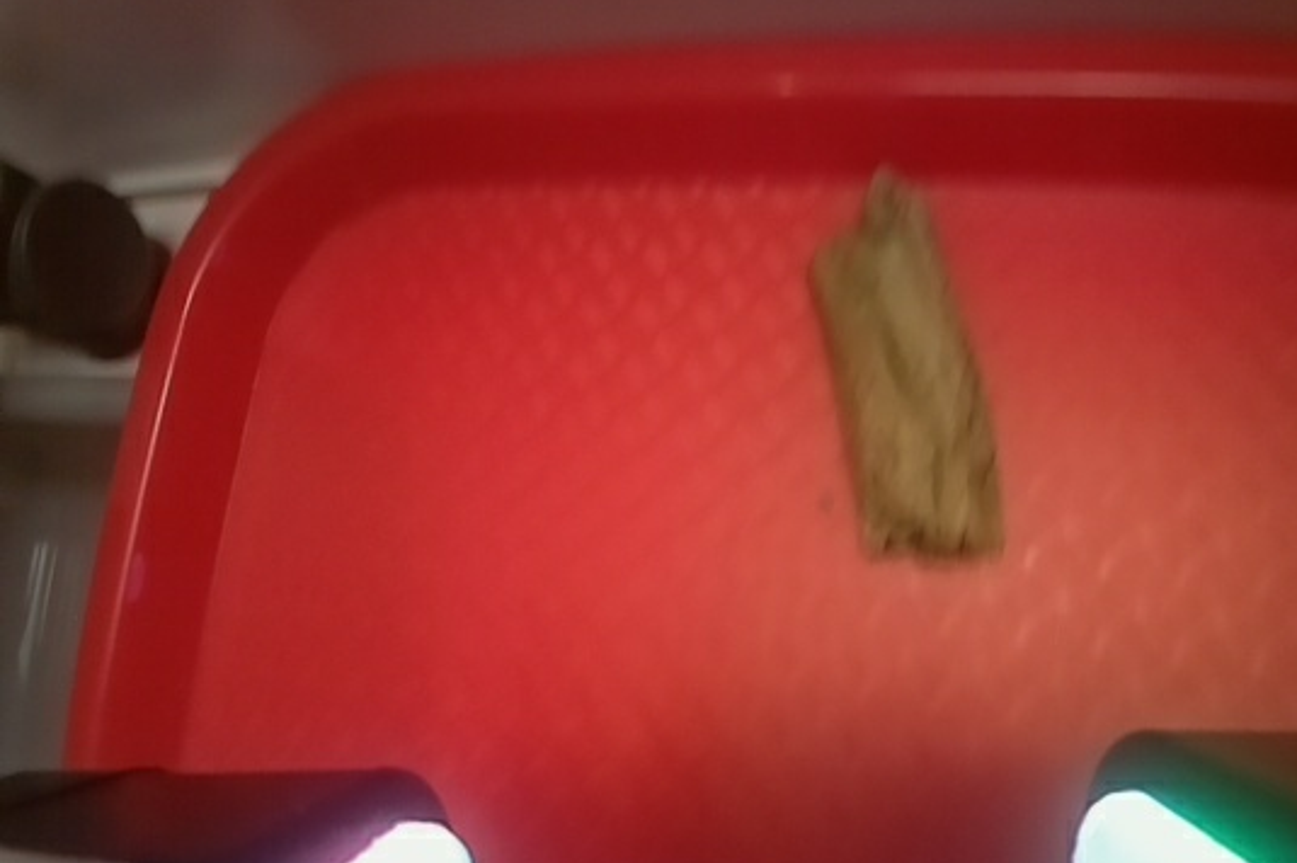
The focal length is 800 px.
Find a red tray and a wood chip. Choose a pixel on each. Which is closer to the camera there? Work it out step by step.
Red tray: at (486, 110), depth ≈ 15.3 cm
Wood chip: at (907, 386), depth ≈ 13.0 cm
Depths: 13.0 < 15.3
Closer: wood chip
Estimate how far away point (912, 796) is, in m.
0.13
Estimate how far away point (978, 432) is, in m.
0.13
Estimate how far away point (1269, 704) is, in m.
0.12
